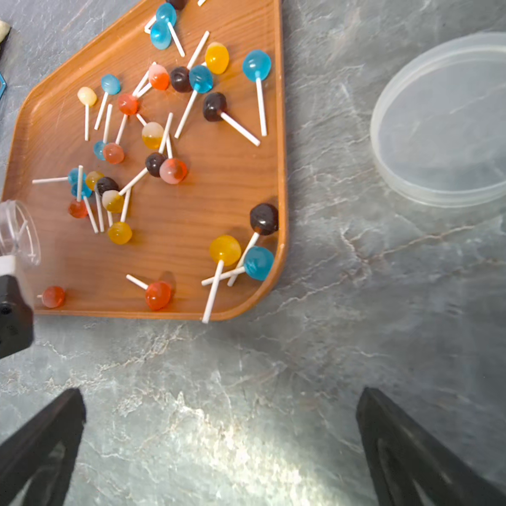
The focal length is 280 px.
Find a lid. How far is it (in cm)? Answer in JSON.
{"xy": [476, 109], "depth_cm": 10.4}
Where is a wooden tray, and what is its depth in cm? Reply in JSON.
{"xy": [178, 216], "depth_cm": 17.0}
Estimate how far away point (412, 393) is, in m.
0.099
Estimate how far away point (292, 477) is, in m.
0.114
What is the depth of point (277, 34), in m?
0.142
